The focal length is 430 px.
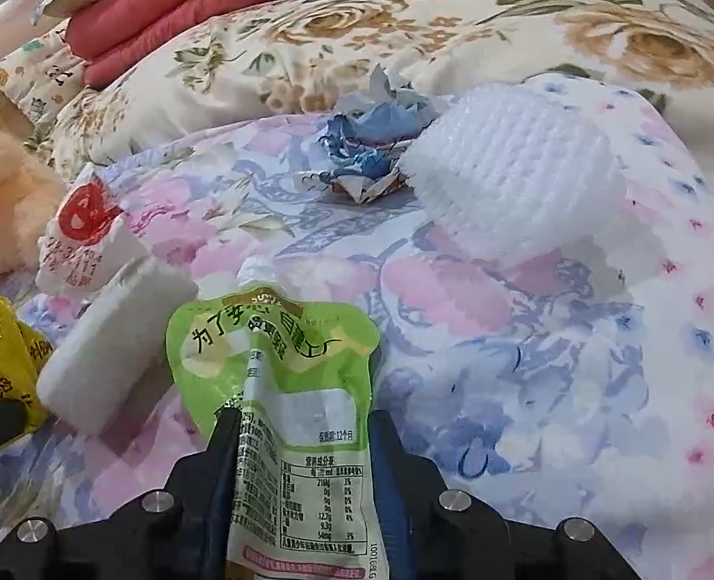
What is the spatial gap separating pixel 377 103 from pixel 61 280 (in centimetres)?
19.1

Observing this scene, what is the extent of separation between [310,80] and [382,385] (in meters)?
0.335

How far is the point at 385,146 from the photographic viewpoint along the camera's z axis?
0.641 ft

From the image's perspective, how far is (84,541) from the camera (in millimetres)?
59

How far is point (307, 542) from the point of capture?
3.44 inches

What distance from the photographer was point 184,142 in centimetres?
43.0

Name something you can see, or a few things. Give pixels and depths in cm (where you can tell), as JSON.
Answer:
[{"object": "green drink pouch", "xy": [292, 425], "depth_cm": 11.2}, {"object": "white foam net sleeve", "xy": [514, 180]}]

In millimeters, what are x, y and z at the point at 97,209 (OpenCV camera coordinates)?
(-133, -44, 190)

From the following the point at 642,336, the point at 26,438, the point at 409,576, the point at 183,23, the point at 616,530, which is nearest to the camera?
the point at 409,576

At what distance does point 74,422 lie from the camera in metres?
0.141

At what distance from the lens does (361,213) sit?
0.202 meters

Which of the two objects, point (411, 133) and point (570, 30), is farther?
point (570, 30)

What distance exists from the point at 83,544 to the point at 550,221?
0.494 ft

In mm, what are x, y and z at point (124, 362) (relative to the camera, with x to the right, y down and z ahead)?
(-94, 29, 154)

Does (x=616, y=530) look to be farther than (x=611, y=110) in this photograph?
No

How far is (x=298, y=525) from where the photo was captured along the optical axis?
90mm

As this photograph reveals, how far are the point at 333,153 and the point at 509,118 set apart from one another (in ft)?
0.308

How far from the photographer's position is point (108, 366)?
5.87 inches
